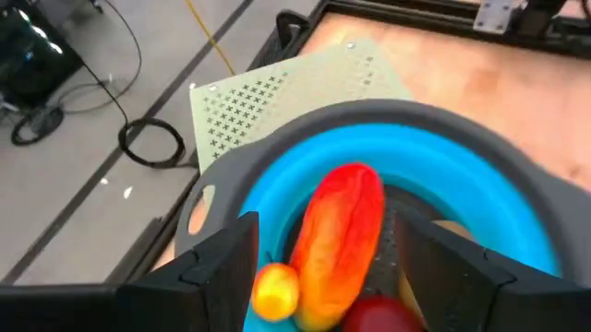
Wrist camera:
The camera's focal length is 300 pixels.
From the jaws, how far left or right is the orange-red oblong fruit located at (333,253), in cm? right 1.2 centimeters
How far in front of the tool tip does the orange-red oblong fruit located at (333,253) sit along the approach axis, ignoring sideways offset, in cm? 6.0 centimeters
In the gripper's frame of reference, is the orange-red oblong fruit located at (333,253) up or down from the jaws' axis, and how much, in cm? down 5.7 centimeters
